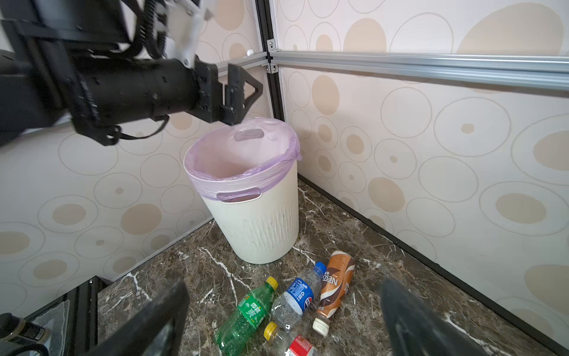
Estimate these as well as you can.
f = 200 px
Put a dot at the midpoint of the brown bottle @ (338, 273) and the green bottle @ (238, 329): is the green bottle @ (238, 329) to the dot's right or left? left
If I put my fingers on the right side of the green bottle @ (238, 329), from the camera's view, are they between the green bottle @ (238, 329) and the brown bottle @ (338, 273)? yes
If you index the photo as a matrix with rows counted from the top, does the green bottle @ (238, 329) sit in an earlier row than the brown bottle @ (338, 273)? no
